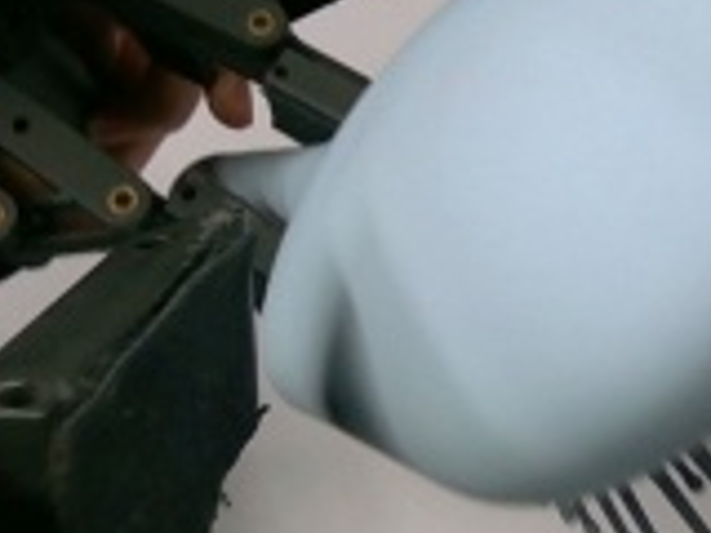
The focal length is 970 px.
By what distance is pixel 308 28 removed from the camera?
59.7 centimetres

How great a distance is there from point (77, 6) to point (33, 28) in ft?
0.035

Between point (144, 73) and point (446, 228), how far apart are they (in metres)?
0.142

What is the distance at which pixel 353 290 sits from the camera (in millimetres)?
114

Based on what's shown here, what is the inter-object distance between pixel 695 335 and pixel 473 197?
0.091 ft

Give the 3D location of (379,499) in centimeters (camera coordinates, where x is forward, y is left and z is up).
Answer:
(36.0, -1.0, -8.4)

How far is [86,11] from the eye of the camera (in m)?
0.213

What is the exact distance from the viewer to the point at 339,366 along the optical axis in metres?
0.116

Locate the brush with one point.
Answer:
(651, 153)

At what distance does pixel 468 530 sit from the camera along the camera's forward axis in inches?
13.32

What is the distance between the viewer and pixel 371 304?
11.1cm

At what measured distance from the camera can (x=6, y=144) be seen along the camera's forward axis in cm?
18.1

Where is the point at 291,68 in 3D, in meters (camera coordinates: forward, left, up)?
(0.184, 0.012, 0.037)

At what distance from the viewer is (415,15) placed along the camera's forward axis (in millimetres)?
570
